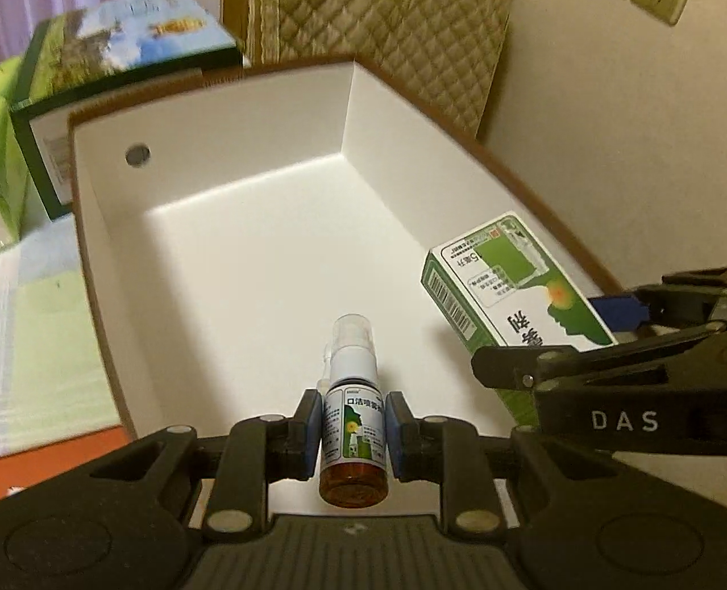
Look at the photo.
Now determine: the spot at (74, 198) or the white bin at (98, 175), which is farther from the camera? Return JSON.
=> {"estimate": "white bin at (98, 175)"}
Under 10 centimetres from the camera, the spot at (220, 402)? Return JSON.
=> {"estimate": false}
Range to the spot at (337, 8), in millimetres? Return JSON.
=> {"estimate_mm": 455}
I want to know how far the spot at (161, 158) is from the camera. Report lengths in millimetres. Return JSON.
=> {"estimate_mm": 301}
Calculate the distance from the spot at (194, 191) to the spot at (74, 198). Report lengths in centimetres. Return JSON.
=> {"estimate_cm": 16.6}
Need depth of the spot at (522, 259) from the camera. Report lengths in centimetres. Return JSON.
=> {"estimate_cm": 19.4}
